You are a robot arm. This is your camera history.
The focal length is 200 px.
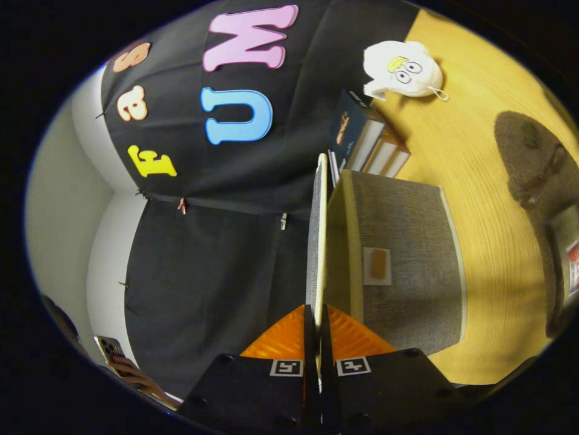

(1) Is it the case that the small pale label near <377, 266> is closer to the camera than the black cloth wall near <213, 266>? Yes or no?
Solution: Yes.
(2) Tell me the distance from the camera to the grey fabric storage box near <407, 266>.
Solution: 164 millimetres.
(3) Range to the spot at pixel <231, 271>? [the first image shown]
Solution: 1072 millimetres.
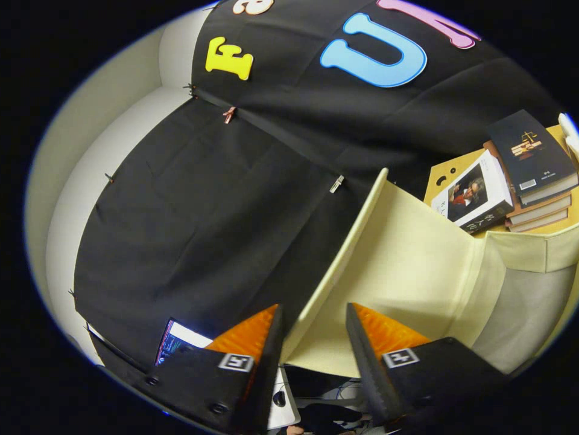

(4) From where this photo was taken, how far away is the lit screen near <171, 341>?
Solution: 466 millimetres.
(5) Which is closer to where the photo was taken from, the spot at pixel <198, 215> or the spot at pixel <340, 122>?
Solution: The spot at pixel <340, 122>.
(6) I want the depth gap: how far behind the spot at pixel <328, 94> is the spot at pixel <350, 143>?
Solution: 186 millimetres.
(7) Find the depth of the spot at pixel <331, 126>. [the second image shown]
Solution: 761 millimetres.
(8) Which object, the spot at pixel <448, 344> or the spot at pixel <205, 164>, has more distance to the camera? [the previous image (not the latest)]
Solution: The spot at pixel <205, 164>.
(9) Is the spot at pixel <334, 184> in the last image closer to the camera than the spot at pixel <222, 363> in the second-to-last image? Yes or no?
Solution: No.
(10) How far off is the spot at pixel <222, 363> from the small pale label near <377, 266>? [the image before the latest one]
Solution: 152 millimetres.
